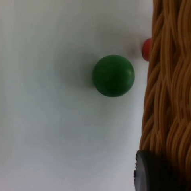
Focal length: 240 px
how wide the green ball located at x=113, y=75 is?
4.5 cm
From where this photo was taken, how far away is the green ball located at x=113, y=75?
25.4 cm
